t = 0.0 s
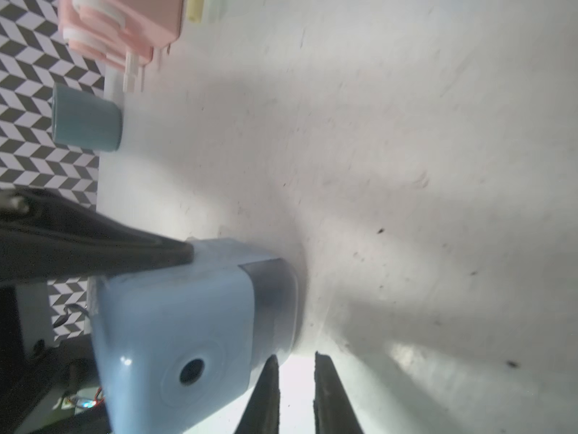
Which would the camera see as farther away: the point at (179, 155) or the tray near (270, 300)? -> point at (179, 155)
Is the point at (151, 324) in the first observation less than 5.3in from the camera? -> yes
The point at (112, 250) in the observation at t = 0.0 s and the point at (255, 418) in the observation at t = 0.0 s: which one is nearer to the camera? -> point at (255, 418) in the observation at t = 0.0 s
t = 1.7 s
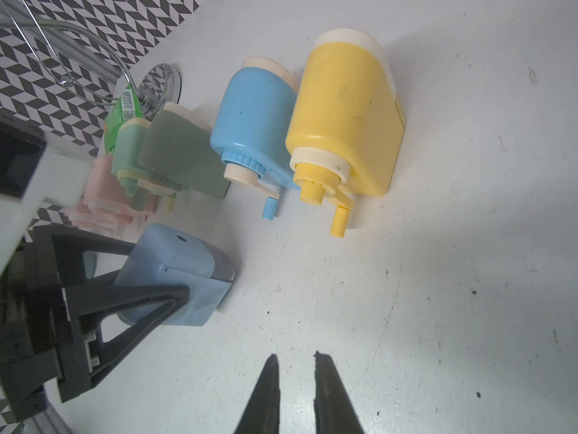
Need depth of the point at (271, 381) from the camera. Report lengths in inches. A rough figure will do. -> 3
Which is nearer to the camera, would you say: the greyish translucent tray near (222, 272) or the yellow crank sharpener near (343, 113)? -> yellow crank sharpener
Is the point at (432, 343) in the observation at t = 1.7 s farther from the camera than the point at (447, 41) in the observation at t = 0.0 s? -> yes
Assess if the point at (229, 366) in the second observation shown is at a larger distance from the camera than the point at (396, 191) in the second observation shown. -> yes
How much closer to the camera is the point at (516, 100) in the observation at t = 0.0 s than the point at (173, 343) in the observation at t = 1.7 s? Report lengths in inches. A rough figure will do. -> 8
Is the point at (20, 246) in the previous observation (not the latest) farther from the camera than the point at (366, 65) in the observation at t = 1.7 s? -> no
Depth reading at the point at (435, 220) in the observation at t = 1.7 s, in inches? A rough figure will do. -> 6
